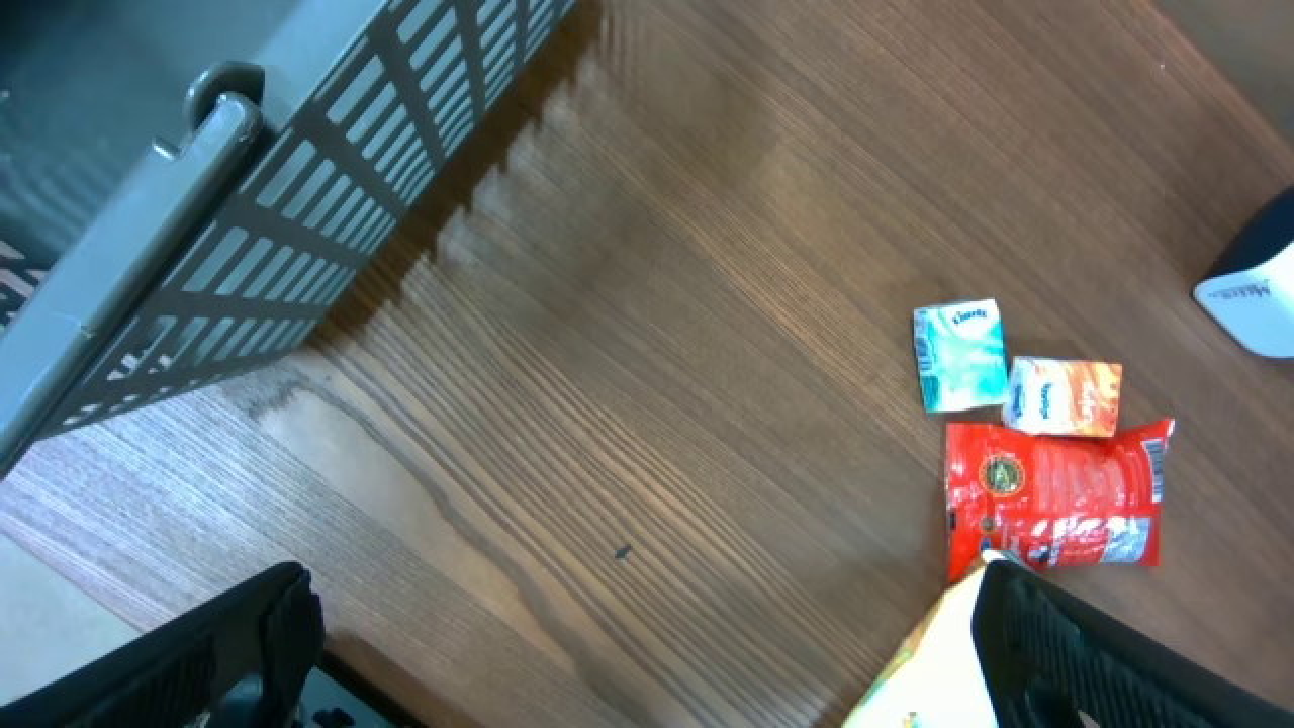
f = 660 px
Prompt: Give me the depth of the red bag.
Response: ~17.6 in

Prompt: What gripper opening do I need for the teal pack?
Response: ~2.2 in

Prompt: Report the point-to-point distance between the red bag at <1054, 496> and the teal pack at <959, 342>.
Response: ~5.0 in

Prompt: How far is the teal pack from where the picture was taken?
Response: ~17.3 in

